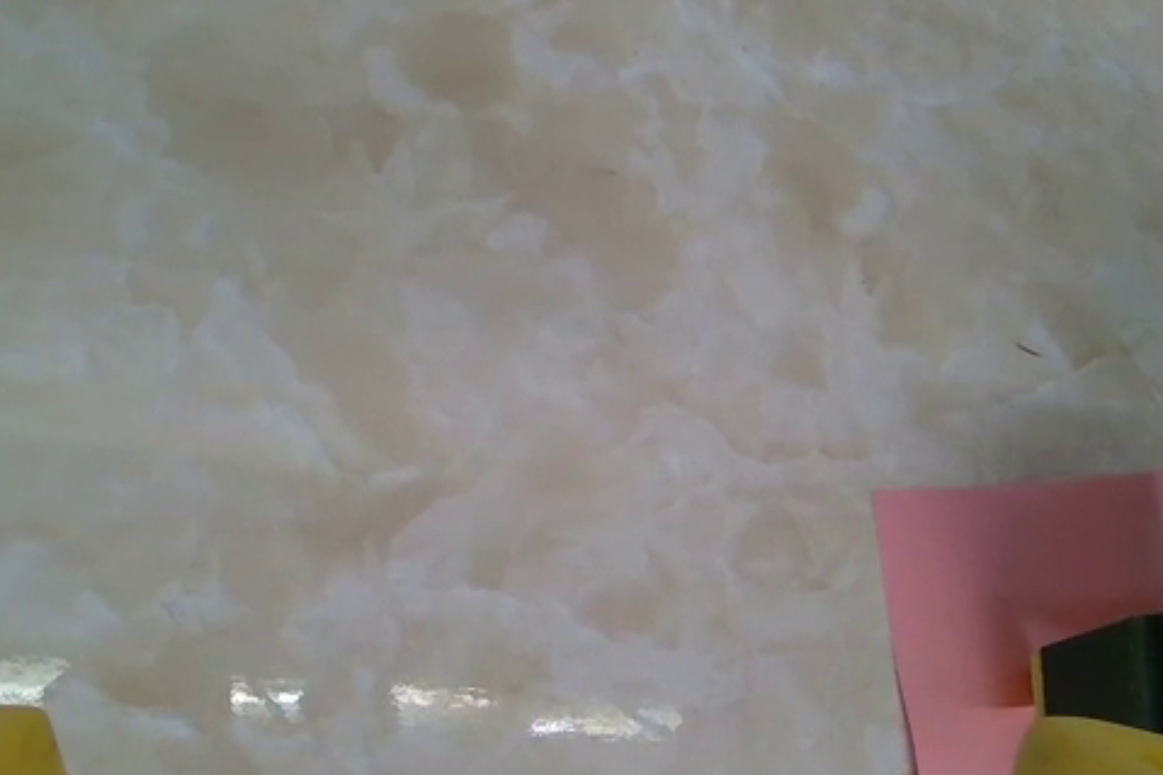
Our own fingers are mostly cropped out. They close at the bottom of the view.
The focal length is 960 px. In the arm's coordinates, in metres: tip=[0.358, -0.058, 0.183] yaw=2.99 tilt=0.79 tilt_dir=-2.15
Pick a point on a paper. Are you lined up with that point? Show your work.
Paper: pixel (996, 574)
Spot straight below the gripper: (284, 695)
Offset right in the image ~ 0.239 m
Offset up in the image ~ 0.038 m
Image right, in the arm's axes = (cos(yaw), sin(yaw)) = (cos(2.99), sin(2.99)) = (-0.989, 0.151)
Image up, in the arm's axes = (-sin(yaw), cos(yaw)) = (-0.151, -0.989)
Move = offset right * image right + offset up * image up = 0.239 * (-0.989, 0.151) + 0.038 * (-0.151, -0.989) = (-0.242, -0.001) m
Target = tip + move = (0.358, -0.058) + (-0.242, -0.001) = (0.116, -0.059) m
Distance to move = sqrt((-0.242)**2 + (-0.001)**2) = 0.242 m
Lined up (within 0.02 m)? 0.242 >= 0.02, so no
